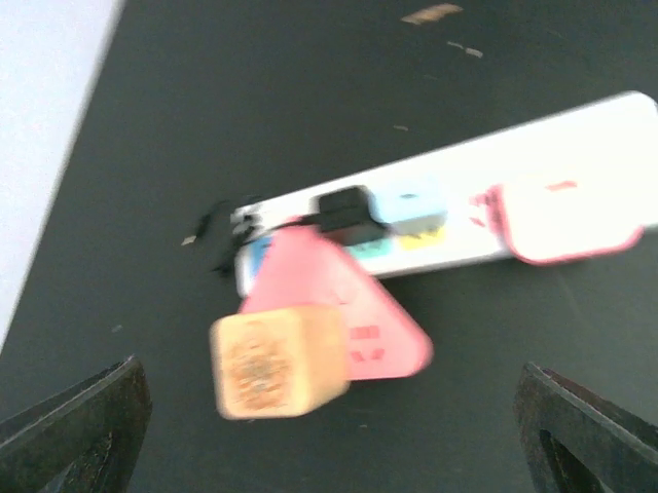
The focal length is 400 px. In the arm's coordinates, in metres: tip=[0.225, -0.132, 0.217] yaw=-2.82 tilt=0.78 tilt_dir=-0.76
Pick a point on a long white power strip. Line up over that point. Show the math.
Long white power strip: at (609, 134)
Where the gripper would land: (462, 358)
Error right in the picture: about 0.099 m
Error up in the picture: about 0.132 m
Picture right, in the arm's axes = (cos(yaw), sin(yaw)) = (cos(-2.82), sin(-2.82)) = (-0.949, -0.316)
Picture up, in the arm's axes = (-sin(yaw), cos(yaw)) = (0.316, -0.949)
Move = error right * picture right + error up * picture up = 0.099 * (-0.949, -0.316) + 0.132 * (0.316, -0.949) = (-0.052, -0.157) m
Goal = tip + move = (0.225, -0.132) + (-0.052, -0.157) = (0.173, -0.289) m
Distance to move = sqrt((-0.052)^2 + (-0.157)^2) = 0.165 m
Lined up to begin with (within 0.02 m)? 0.165 >= 0.02, so no
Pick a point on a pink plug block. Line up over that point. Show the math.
Pink plug block: at (306, 269)
Where the gripper would land: (462, 358)
Error right in the picture: about -0.088 m
Error up in the picture: about 0.058 m
Picture right, in the arm's axes = (cos(yaw), sin(yaw)) = (cos(-2.82), sin(-2.82)) = (-0.949, -0.316)
Picture up, in the arm's axes = (-sin(yaw), cos(yaw)) = (0.316, -0.949)
Move = error right * picture right + error up * picture up = -0.088 * (-0.949, -0.316) + 0.058 * (0.316, -0.949) = (0.102, -0.027) m
Goal = tip + move = (0.225, -0.132) + (0.102, -0.027) = (0.327, -0.159) m
Distance to move = sqrt(0.102^2 + (-0.027)^2) = 0.106 m
Lined up to begin with (within 0.02 m)? 0.106 >= 0.02, so no
